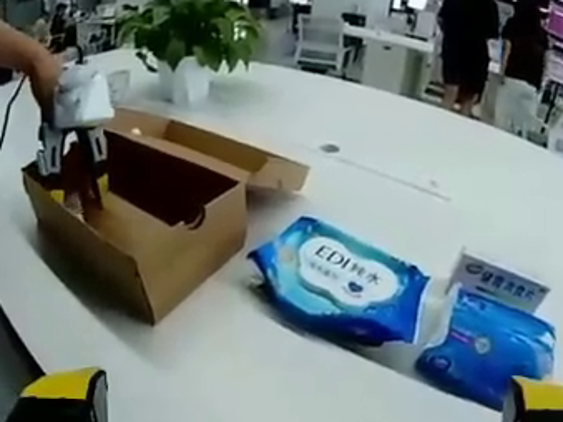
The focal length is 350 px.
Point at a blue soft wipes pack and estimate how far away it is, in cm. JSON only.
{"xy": [331, 284], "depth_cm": 34.3}
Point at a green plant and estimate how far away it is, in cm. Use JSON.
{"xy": [213, 29], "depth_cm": 74.5}
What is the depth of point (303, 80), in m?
1.149
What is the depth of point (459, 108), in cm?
269.0
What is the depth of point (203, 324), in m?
0.324
